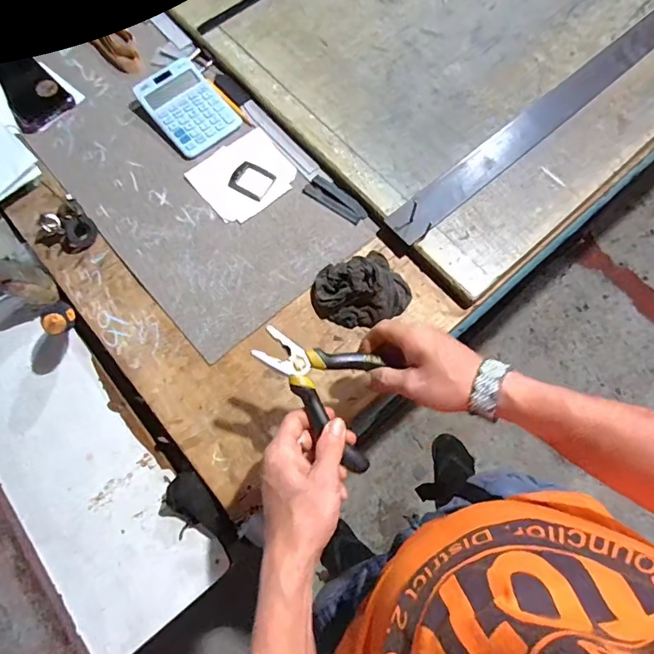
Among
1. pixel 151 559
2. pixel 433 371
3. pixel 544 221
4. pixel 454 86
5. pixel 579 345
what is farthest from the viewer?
pixel 579 345

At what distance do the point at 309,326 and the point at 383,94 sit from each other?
0.357 meters

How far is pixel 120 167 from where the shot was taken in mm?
648

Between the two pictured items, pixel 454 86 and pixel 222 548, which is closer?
pixel 222 548

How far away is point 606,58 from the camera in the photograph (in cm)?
68.1

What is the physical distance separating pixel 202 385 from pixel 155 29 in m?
0.570

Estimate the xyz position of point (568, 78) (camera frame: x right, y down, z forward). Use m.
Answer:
(0.352, -0.362, 0.677)

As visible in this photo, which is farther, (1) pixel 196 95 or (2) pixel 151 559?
(1) pixel 196 95

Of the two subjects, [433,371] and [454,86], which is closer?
[433,371]

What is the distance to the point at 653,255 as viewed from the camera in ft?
4.834

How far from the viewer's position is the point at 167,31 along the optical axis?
2.351 ft

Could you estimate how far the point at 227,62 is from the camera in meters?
0.681

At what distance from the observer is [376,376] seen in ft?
1.459

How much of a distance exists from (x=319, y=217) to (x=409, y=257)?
133 mm

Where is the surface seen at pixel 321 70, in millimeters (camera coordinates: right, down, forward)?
(-8, -375, 679)

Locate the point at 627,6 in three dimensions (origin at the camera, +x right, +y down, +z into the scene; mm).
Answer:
(464, -494, 717)

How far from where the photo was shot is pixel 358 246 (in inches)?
24.01

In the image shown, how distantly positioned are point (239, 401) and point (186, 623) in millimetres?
1033

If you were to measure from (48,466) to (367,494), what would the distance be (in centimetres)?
88.5

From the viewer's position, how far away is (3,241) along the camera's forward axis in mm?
631

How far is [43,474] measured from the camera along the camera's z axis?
56.0cm

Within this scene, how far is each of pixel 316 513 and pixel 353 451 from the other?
0.085m

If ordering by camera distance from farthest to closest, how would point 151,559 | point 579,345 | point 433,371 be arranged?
1. point 579,345
2. point 151,559
3. point 433,371
